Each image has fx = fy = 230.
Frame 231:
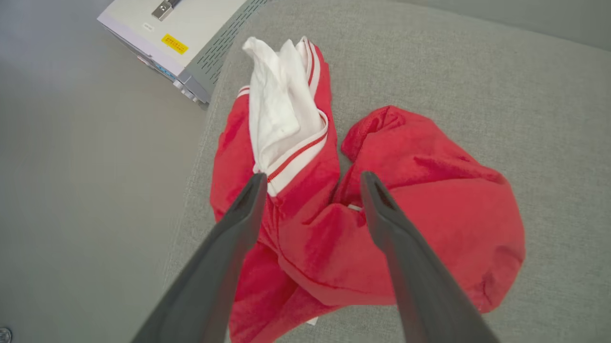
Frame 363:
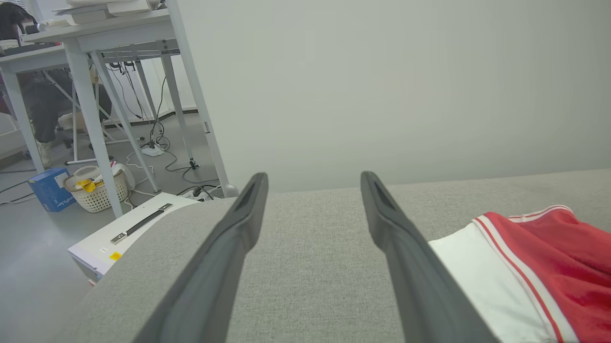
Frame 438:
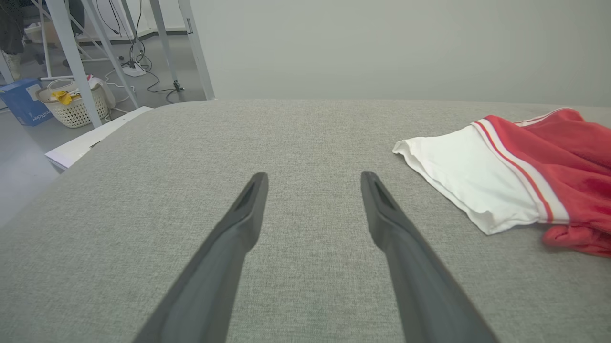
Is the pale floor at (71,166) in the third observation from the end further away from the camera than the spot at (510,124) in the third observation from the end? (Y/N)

Y

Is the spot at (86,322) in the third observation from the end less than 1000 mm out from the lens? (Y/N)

Y

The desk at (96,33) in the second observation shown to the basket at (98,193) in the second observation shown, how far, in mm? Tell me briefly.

It comes to 694 mm.

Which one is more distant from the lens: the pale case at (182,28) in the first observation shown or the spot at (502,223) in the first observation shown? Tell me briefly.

The pale case at (182,28) in the first observation shown, by depth.

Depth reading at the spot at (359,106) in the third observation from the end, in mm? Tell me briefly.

It's 210 mm away.

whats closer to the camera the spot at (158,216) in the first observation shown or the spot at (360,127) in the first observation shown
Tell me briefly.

The spot at (360,127) in the first observation shown is the nearer one.

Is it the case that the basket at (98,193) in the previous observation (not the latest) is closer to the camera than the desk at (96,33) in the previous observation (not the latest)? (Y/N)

N

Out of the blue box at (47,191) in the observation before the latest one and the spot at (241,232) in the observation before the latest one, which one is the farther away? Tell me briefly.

Looks like the blue box at (47,191) in the observation before the latest one.

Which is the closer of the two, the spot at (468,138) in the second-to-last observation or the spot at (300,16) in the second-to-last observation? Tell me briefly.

The spot at (300,16) in the second-to-last observation sits closer.

